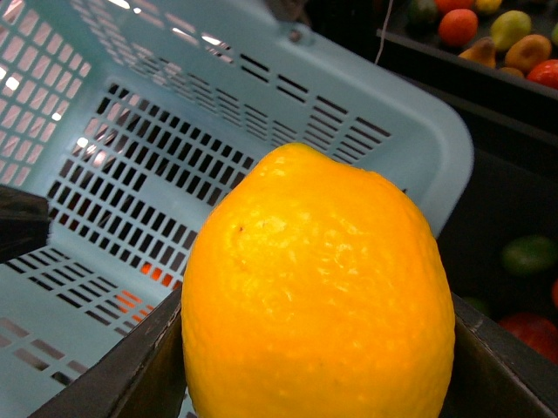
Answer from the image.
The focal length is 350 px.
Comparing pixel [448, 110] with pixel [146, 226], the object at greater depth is pixel [146, 226].
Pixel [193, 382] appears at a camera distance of 0.070 meters.
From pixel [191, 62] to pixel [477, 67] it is 0.654 meters.
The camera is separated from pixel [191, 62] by 0.286 meters.
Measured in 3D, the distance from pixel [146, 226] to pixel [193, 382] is 0.354 meters.
